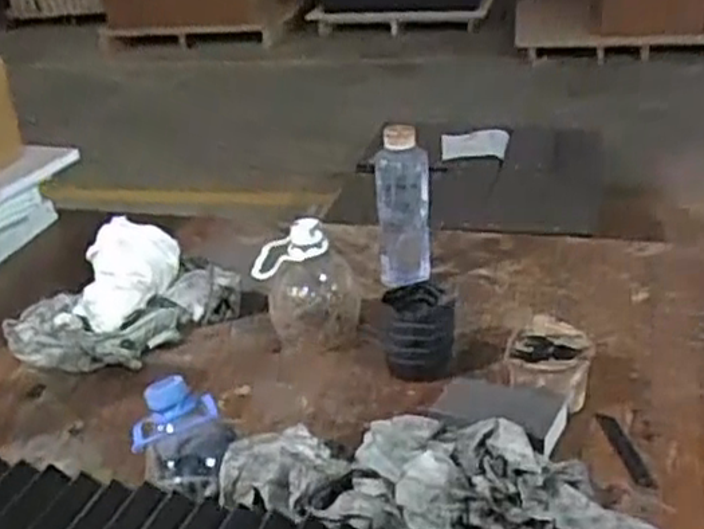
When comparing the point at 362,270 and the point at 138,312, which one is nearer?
the point at 138,312

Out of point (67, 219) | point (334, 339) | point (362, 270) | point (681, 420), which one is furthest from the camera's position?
point (67, 219)

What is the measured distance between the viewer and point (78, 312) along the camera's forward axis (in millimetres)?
947

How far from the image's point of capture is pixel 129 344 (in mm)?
910

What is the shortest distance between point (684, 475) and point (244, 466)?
0.337 meters

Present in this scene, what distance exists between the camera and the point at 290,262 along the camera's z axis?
0.872 metres

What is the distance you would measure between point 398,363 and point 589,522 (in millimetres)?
264

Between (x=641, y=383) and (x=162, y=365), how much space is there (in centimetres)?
45.3

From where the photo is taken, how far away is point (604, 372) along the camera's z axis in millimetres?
821

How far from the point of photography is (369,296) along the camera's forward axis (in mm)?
1022

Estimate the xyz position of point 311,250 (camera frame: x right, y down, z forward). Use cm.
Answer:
(-3.9, -1.4, 87.1)

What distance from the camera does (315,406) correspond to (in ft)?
2.670

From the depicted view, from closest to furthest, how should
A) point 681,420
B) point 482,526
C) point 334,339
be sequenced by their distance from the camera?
point 482,526 → point 681,420 → point 334,339

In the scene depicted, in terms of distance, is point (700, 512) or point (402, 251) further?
point (402, 251)

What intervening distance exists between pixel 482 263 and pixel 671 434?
34.2 cm

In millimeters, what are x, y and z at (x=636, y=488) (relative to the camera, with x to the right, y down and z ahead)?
(217, 170, 693)

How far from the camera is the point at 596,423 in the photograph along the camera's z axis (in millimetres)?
757

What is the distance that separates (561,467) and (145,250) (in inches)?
20.81

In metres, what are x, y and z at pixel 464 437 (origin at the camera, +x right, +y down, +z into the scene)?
(0.089, 0.136, 0.717)

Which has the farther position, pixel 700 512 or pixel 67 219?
pixel 67 219

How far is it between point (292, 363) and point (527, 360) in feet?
0.810

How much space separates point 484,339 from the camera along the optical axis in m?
0.900

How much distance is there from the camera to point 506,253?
1038 mm
